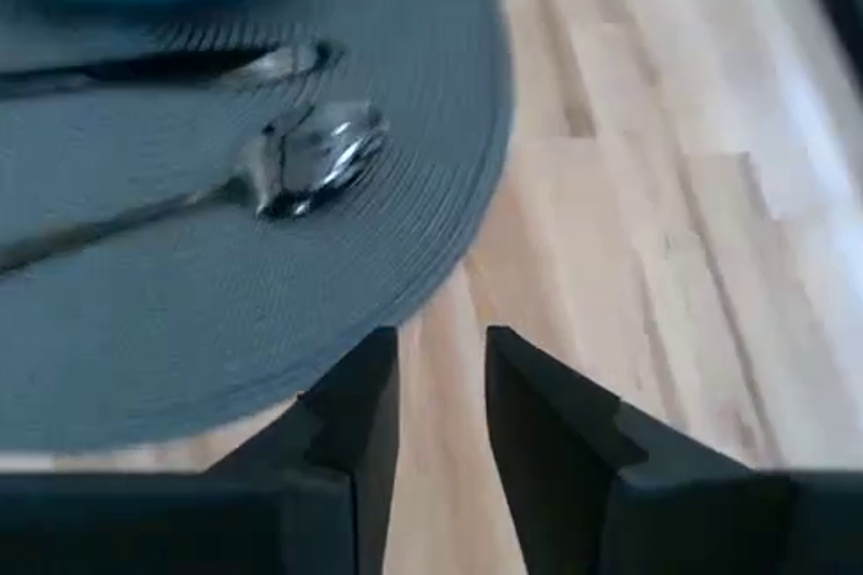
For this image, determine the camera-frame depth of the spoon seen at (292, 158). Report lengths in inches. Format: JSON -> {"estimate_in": 9.7}
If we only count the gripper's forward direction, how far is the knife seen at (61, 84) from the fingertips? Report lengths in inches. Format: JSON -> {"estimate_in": 5.9}
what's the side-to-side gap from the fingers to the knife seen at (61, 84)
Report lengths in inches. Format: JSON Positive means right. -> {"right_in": -5.8}
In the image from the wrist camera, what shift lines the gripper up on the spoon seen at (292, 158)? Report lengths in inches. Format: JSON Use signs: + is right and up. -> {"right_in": -2.1, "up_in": 0.4}
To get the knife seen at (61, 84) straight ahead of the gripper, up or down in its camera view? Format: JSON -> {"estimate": "up"}
